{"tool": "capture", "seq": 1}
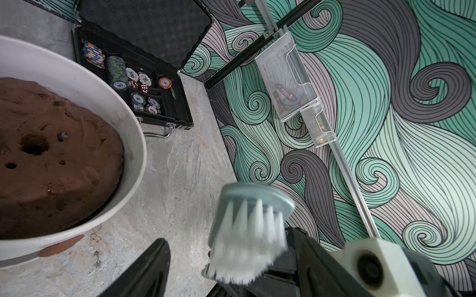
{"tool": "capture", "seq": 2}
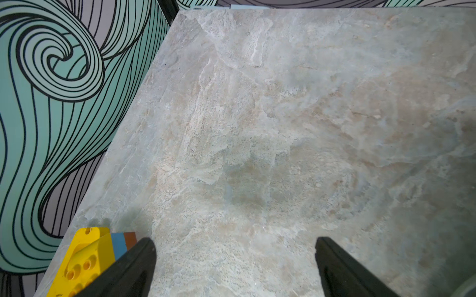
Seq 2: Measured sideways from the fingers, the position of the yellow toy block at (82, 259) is 14.3 cm left.
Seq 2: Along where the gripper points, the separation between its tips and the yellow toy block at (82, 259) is 3.3 cm.
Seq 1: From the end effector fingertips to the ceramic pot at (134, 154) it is 23.0 cm.
